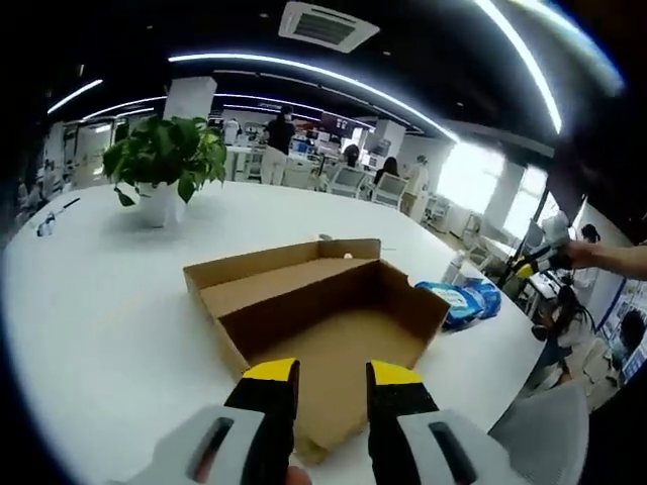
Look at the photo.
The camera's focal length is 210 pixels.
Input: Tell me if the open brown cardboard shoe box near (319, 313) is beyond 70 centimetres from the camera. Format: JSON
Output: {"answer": false}
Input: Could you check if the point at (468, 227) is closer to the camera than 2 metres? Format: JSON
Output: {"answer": false}
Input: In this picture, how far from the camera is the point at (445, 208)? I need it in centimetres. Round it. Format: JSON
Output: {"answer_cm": 398}
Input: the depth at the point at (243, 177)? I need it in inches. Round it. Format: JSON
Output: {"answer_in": 111}
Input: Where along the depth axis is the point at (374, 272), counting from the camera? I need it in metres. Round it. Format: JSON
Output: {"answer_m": 0.38}
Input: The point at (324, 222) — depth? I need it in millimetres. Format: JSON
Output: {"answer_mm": 715}
